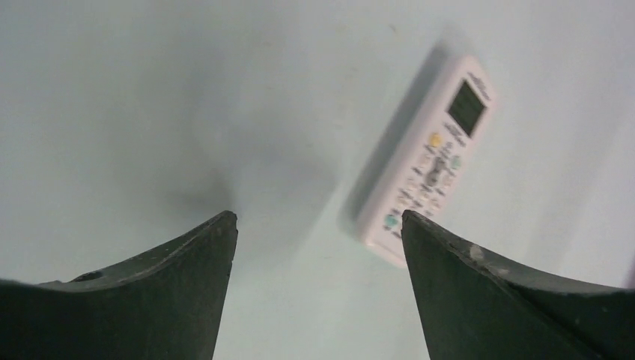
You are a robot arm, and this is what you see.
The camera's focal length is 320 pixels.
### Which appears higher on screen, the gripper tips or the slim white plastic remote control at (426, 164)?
the slim white plastic remote control at (426, 164)

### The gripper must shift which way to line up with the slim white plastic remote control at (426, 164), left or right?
right

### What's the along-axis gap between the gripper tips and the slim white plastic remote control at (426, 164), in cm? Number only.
4.6

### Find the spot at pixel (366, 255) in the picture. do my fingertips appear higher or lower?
higher

